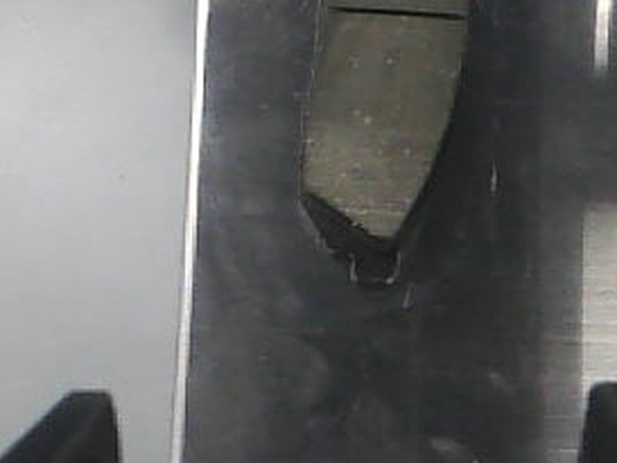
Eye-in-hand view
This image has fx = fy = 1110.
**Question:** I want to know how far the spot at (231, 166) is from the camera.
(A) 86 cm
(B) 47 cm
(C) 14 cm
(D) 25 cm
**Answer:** D

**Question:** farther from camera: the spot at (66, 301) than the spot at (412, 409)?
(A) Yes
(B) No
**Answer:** A

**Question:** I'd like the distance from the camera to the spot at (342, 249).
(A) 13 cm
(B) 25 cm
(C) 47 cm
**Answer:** B

